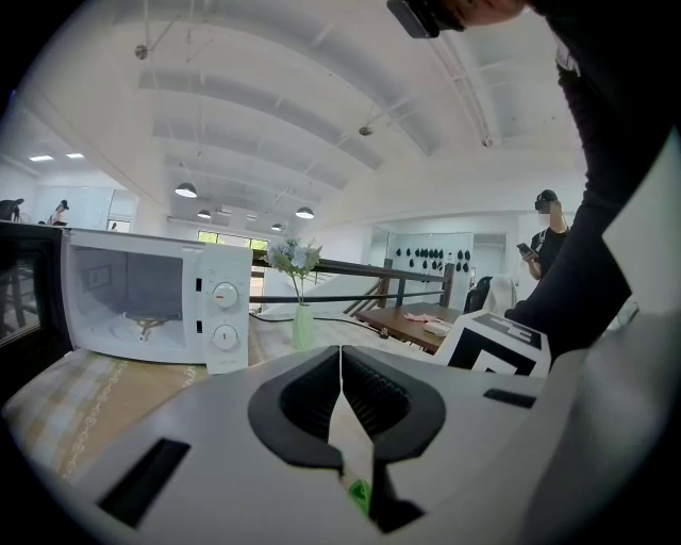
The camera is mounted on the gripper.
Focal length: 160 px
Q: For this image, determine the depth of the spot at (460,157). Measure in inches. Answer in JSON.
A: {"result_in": 83.3}
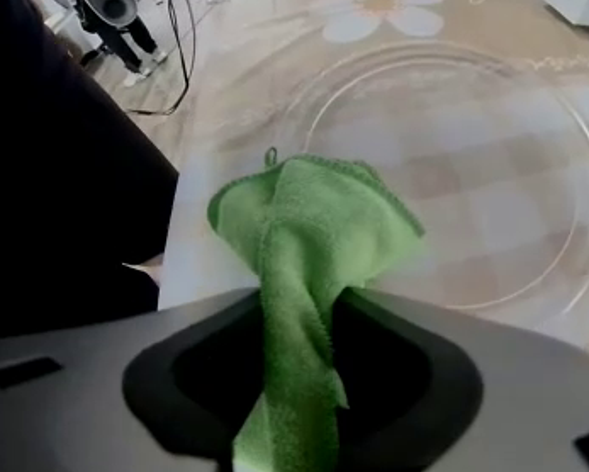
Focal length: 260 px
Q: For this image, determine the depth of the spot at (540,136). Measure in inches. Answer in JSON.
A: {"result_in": 5.2}
